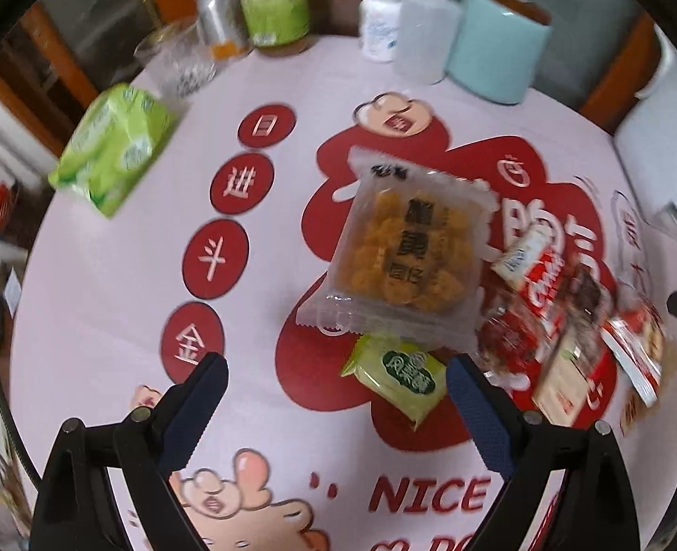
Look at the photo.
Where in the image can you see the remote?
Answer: No remote in view
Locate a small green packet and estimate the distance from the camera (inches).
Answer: x=399, y=376, 6in
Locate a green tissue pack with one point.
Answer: x=113, y=149
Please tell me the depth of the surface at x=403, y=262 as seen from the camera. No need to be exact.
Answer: About 6in
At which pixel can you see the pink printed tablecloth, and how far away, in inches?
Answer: x=103, y=288, 8in
